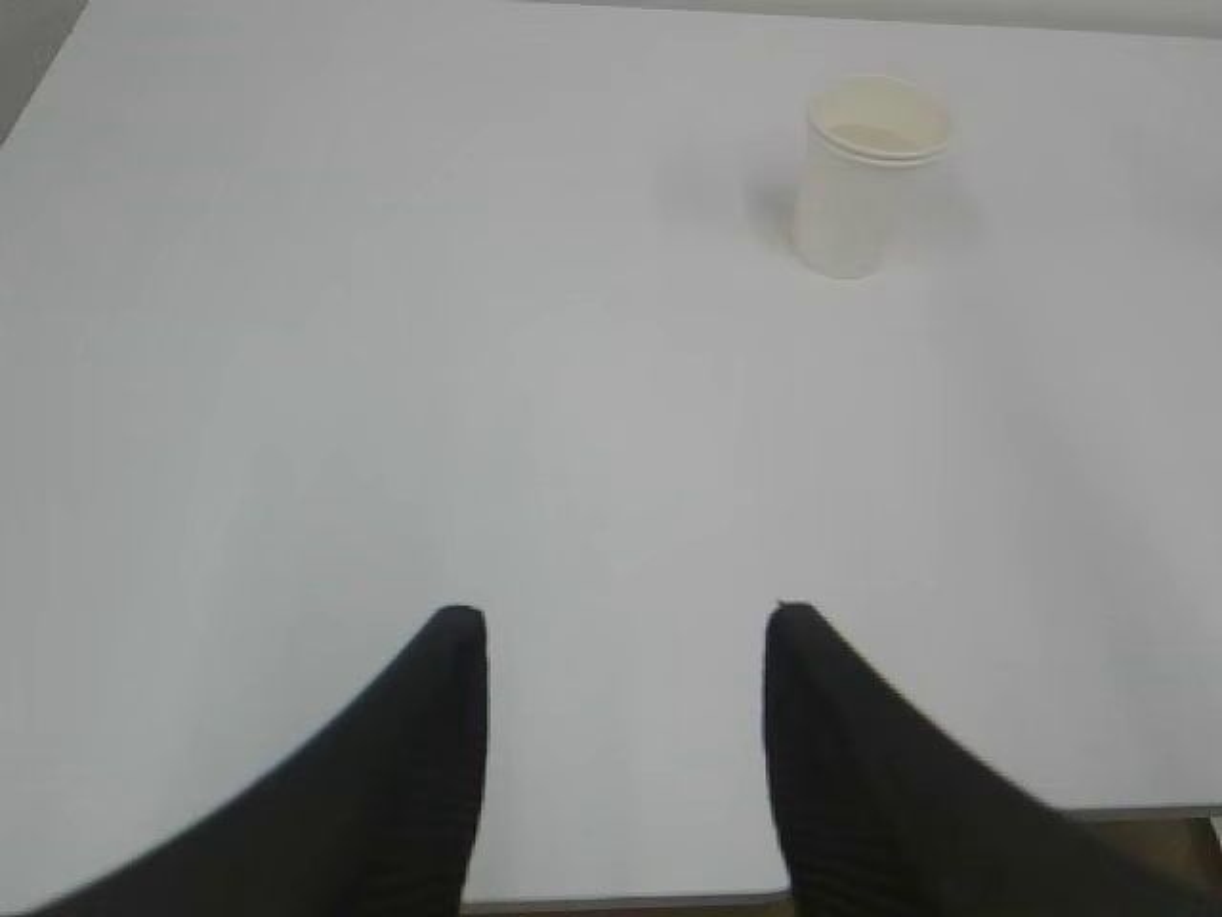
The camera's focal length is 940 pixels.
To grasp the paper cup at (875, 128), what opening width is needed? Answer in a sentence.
It measures about 56 mm.

